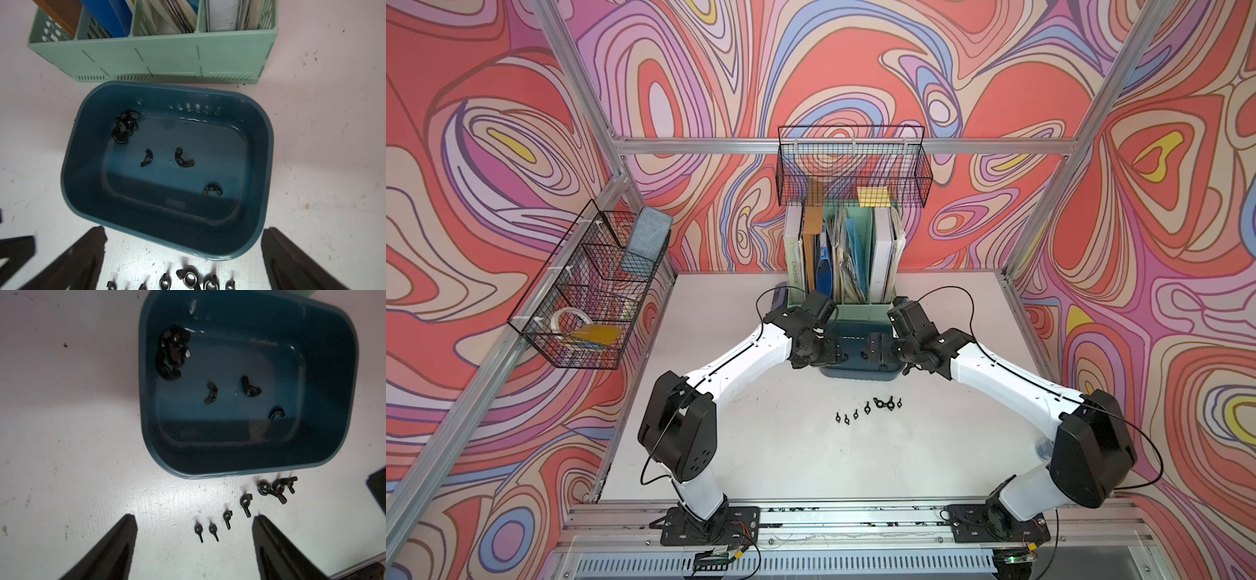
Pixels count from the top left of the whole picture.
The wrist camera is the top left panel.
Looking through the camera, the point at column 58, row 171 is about 277 millimetres away.
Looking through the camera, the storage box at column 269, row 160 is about 168 millimetres away.
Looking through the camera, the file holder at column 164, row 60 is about 226 millimetres away.
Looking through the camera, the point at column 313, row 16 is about 259 millimetres away.
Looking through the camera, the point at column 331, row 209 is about 210 millimetres away.
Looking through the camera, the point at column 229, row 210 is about 224 millimetres away.
